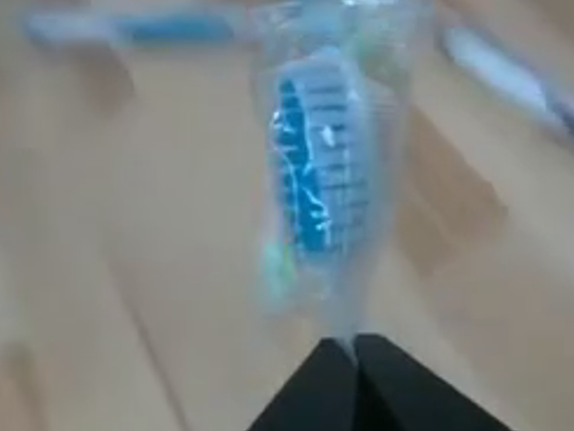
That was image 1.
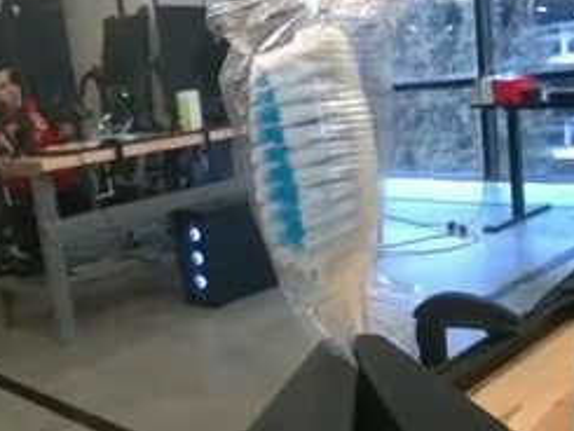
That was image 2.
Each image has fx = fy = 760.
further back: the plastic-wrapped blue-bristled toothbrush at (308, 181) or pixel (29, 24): pixel (29, 24)
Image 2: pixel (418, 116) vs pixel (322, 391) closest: pixel (322, 391)
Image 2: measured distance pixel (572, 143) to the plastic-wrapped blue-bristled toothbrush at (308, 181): 494 cm
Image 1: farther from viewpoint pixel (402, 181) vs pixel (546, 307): pixel (402, 181)
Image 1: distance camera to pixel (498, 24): 30 cm
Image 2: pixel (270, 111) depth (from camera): 10 cm
